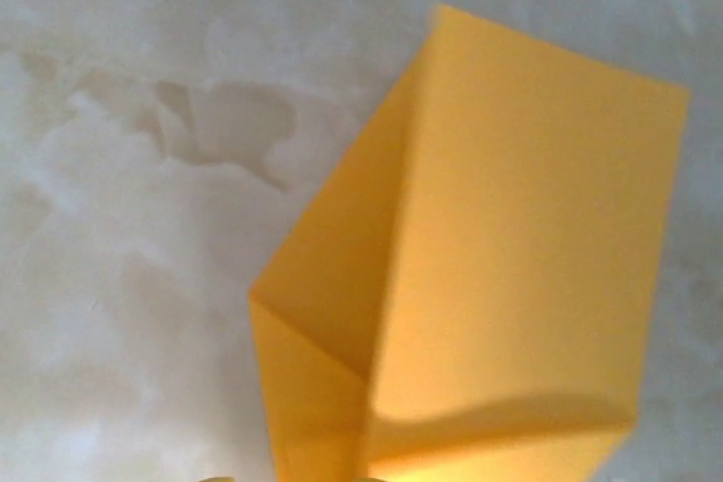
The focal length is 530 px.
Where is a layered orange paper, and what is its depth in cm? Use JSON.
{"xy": [451, 308], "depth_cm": 15.0}
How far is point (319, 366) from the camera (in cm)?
14.8
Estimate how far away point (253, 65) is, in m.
0.15
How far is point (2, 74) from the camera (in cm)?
14.0
